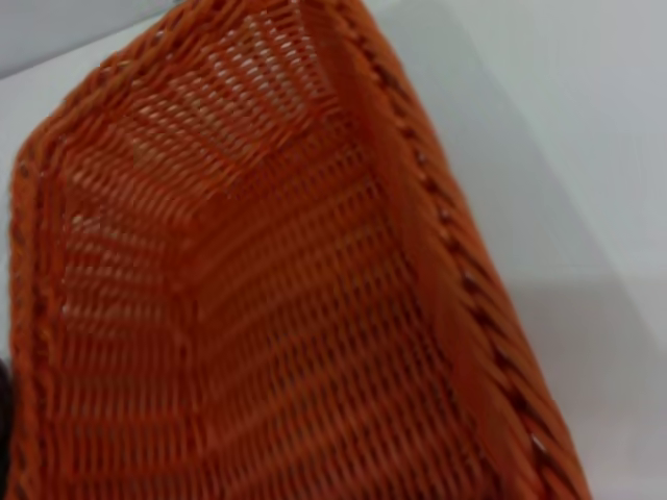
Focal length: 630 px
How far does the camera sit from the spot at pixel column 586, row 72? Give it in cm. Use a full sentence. From where the picture was taken, the spot at pixel column 586, row 72 is about 29.9 cm away.
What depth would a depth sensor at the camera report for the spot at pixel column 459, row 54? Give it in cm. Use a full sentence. In camera coordinates, the spot at pixel column 459, row 54 has a depth of 34.4 cm.
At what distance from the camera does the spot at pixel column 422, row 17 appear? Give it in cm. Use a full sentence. From the lens, the spot at pixel column 422, row 17 is about 36.4 cm away.
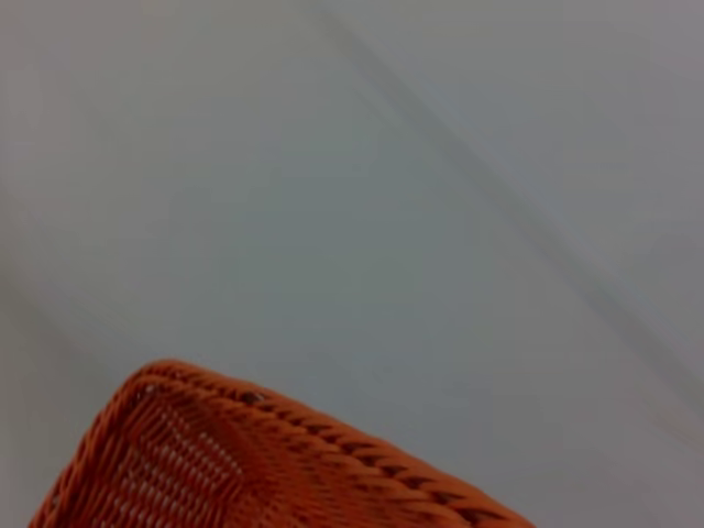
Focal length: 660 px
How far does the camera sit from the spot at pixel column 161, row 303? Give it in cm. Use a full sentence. From where the picture was taken, the spot at pixel column 161, row 303 is about 38.6 cm away.
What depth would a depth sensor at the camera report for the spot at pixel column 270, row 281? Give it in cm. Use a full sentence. In camera coordinates, the spot at pixel column 270, row 281 has a depth of 37.7 cm.
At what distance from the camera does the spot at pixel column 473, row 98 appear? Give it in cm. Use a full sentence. From the lens, the spot at pixel column 473, row 98 is about 36.6 cm away.
